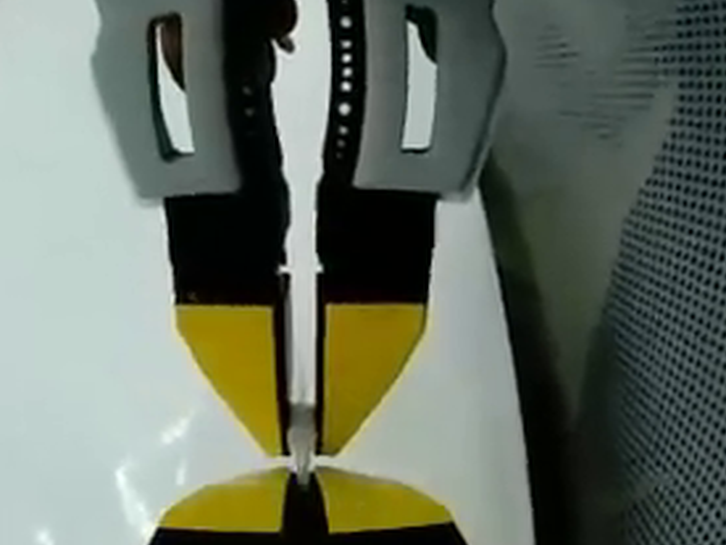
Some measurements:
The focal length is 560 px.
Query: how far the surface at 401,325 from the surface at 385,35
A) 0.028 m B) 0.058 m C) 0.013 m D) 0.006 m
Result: B
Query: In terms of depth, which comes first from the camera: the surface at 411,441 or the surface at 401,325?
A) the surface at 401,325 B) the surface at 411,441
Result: A
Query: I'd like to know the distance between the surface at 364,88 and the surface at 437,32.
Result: 0.017 m
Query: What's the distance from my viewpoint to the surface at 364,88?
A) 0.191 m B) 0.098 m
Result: B
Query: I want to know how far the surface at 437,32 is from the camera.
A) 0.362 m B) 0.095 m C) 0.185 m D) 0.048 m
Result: B
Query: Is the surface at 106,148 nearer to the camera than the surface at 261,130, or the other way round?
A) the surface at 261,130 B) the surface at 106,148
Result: A
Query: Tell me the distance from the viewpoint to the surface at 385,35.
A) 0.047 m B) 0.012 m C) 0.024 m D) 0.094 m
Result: D
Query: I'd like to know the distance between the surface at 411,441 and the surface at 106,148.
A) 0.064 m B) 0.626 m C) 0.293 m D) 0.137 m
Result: C
